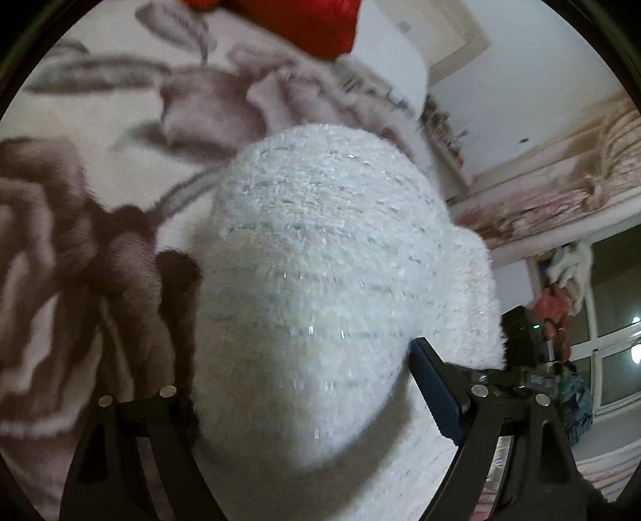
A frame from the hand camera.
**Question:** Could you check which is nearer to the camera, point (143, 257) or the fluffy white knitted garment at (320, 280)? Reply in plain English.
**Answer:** The fluffy white knitted garment at (320, 280) is nearer.

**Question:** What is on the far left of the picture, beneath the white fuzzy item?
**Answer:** A plush floral blanket

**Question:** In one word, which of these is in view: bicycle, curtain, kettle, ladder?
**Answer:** Curtain

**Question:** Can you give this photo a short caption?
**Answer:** A black robot gripper reaches toward a fluffy white knitted item on a floral blanket.

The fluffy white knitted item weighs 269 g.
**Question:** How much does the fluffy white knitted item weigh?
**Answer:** 269 g

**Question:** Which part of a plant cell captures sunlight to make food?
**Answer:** The chloroplast

